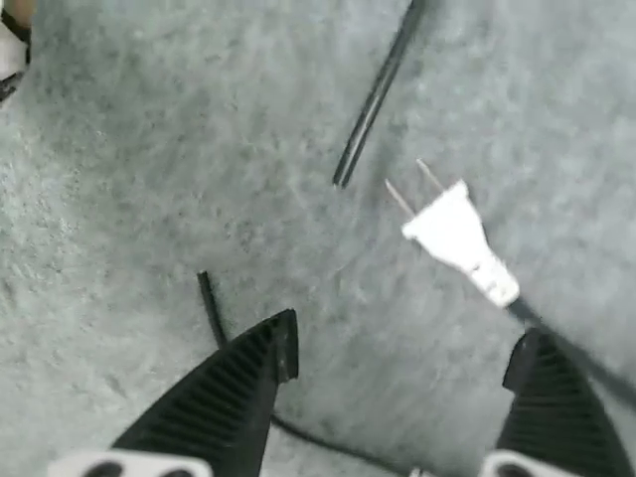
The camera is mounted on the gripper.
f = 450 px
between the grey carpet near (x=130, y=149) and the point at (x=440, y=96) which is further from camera The grey carpet near (x=130, y=149).
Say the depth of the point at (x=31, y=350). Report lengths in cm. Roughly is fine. 22 cm.
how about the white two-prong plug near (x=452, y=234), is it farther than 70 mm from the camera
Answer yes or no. Yes.
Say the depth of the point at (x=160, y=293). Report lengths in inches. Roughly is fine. 8 in.
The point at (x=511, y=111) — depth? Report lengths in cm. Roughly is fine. 14 cm.
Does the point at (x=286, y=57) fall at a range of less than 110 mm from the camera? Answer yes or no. No.
